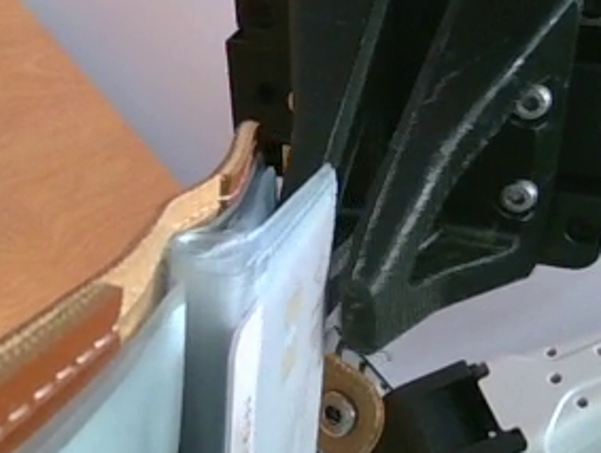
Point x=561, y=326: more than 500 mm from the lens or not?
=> yes
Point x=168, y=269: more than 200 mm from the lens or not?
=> no
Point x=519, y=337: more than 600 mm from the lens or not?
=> yes
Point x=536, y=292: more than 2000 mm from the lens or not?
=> no
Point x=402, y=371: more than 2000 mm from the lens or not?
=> no
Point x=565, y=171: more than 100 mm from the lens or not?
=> yes
